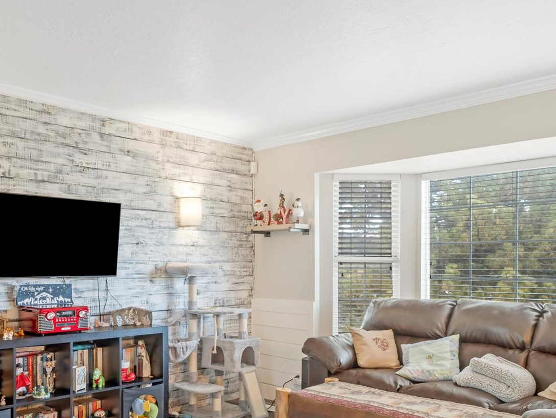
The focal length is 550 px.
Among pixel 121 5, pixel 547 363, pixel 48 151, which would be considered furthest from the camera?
pixel 48 151

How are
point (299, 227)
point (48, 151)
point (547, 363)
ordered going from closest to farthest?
point (547, 363)
point (48, 151)
point (299, 227)

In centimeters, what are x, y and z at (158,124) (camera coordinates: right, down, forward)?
(-99, -68, 462)

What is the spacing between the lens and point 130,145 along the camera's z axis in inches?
174

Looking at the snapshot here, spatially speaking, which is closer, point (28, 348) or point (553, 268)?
point (28, 348)

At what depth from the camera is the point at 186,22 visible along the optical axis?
2827 mm

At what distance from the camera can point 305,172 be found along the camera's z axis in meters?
5.02

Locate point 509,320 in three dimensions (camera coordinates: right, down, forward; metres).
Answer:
(1.53, 0.75, 3.64)

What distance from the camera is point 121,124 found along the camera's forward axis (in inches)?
173

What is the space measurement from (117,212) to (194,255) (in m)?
0.89

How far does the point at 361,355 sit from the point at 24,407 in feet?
7.63

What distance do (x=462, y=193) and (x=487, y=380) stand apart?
184 cm

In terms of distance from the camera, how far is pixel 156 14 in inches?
107

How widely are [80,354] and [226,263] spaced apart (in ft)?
5.73

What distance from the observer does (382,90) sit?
388 centimetres

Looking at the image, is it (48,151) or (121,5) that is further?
(48,151)

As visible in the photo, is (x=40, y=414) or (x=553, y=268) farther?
(x=553, y=268)

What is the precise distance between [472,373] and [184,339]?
2.29 meters

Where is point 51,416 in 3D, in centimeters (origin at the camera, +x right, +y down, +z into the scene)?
(-150, 137, 347)

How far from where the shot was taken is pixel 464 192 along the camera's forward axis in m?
4.68

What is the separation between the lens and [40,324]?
3.45 m

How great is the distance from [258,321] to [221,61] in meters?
2.71

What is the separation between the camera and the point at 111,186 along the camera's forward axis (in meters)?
4.25
